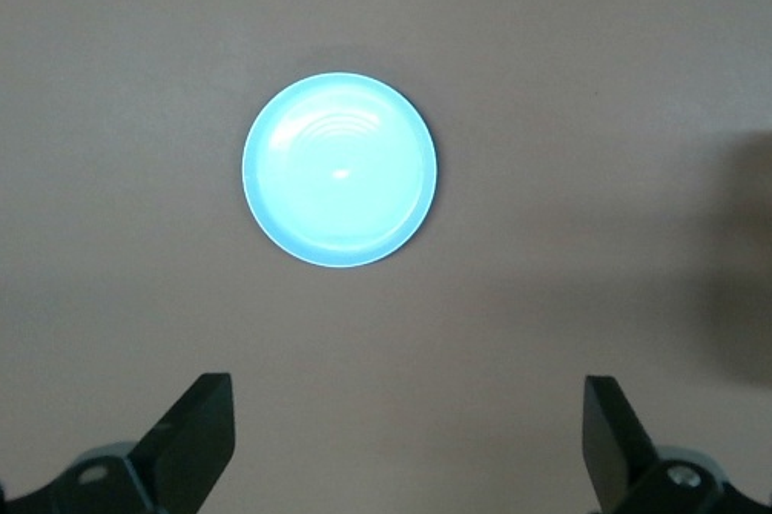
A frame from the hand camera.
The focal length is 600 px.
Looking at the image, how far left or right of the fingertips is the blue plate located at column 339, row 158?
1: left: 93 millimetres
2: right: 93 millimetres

1

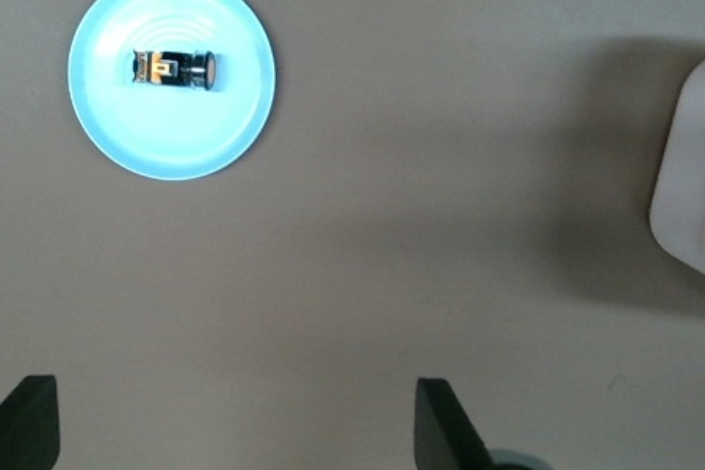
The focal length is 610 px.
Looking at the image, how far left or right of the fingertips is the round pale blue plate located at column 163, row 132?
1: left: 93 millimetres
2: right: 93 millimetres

1

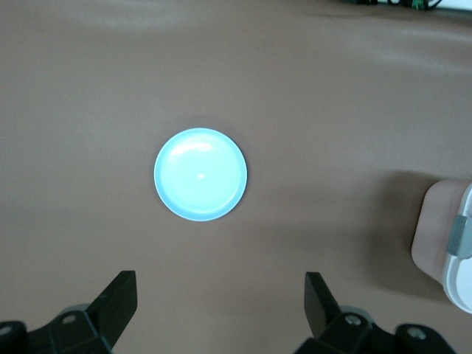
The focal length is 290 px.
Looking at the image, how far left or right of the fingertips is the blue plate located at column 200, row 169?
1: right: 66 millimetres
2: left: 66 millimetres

2

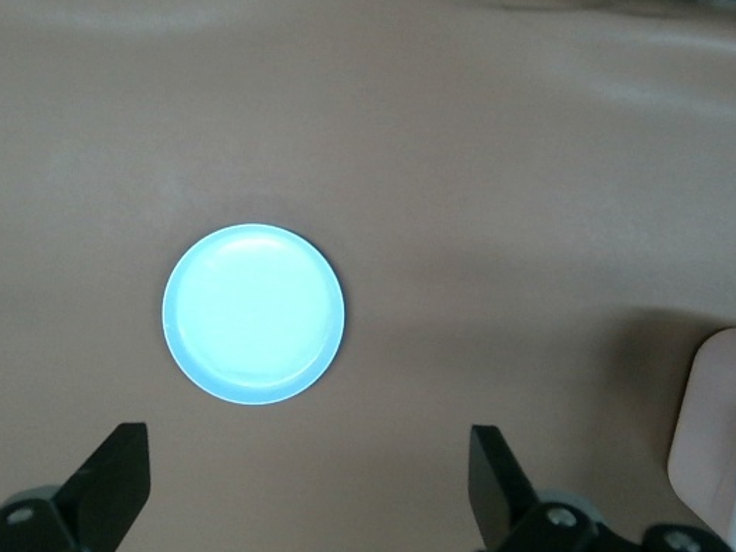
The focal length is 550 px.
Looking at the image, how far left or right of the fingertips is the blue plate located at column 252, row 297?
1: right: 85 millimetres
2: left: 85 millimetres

2

